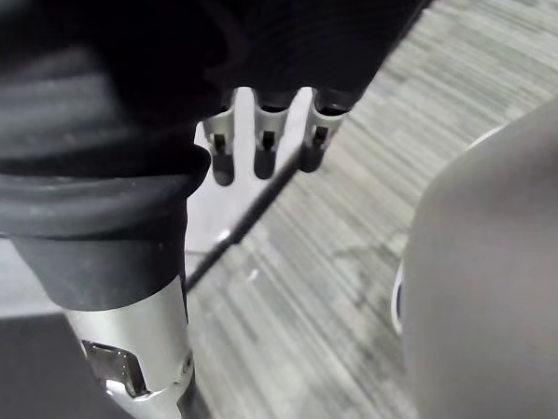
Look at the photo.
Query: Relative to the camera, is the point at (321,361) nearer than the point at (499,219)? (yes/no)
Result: no
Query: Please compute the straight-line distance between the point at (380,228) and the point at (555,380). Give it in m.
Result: 0.451
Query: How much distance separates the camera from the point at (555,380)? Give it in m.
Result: 0.119
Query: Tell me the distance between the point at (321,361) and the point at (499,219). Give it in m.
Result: 0.573
